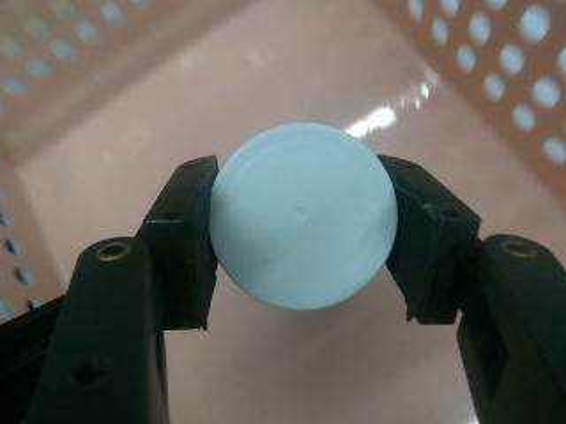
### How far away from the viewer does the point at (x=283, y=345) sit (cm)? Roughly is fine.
approx. 15 centimetres

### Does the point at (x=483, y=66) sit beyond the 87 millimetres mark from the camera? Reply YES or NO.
YES

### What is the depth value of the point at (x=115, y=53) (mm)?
approx. 192 millimetres

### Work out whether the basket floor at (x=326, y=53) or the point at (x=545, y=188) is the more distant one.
the basket floor at (x=326, y=53)

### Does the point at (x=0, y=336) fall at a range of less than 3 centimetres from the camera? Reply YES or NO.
NO

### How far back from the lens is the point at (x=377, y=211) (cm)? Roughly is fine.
approx. 8 centimetres

